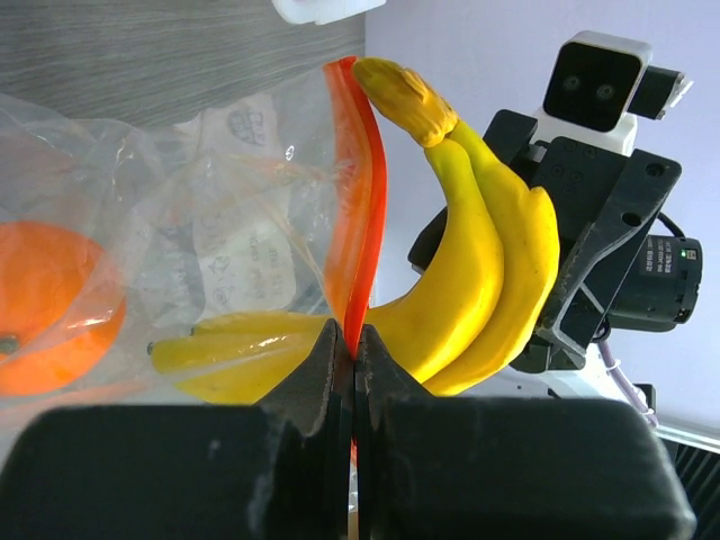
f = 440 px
1. How far back from the lens is point column 388, row 365?
Roughly 10.0 centimeters from the viewpoint.
2. How far into the scene is point column 358, row 63, counting from the camera?
I'd say 14.8 centimeters.
3. Relative to point column 30, row 104, how far back does point column 700, row 99 sit?
Depth difference is 32.7 centimeters.
4. Point column 626, row 392 is how far from the camera?
Its depth is about 43.5 centimeters.
5. Please compute the straight-line distance between point column 30, row 104 and point column 663, row 132.
That's roughly 70.4 centimeters.
6. Any idea how far point column 388, row 365 is from point column 626, row 392?
Close to 43.3 centimeters.
